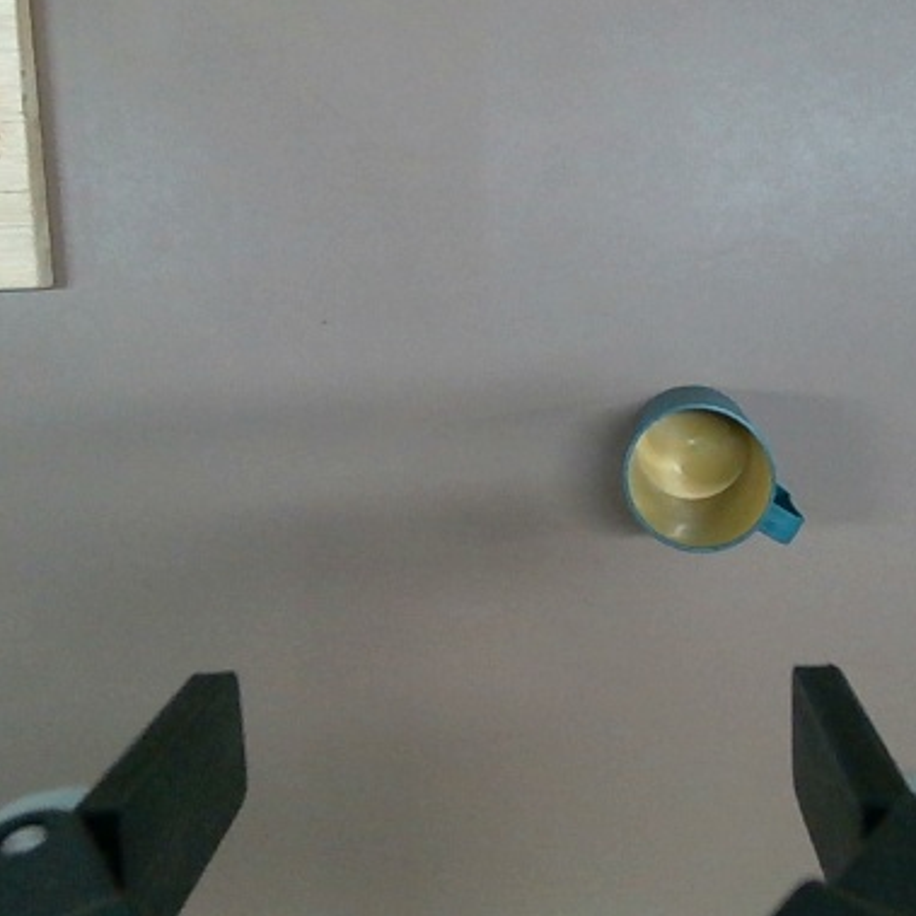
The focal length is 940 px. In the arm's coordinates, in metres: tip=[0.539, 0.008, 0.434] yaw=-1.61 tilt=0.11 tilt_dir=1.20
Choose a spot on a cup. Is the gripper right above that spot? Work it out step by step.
Cup: pixel (699, 477)
Where the gripper would land: (629, 378)
Error right in the picture ≈ 0.045 m
Error up in the picture ≈ -0.064 m
Picture right, in the arm's axes = (cos(yaw), sin(yaw)) = (cos(-1.61), sin(-1.61)) = (-0.039, -0.999)
Picture up, in the arm's axes = (-sin(yaw), cos(yaw)) = (0.999, -0.039)
Move = error right × picture right + error up × picture up = 0.045 × (-0.039, -0.999) + (-0.064) × (0.999, -0.039) = (-0.066, -0.042) m
Target = tip + move = (0.539, 0.008) + (-0.066, -0.042) = (0.473, -0.034) m
Distance to move = √((-0.066)² + (-0.042)²) = 0.078 m
Lined up (within 0.02 m)? 0.078 ≥ 0.02, so no
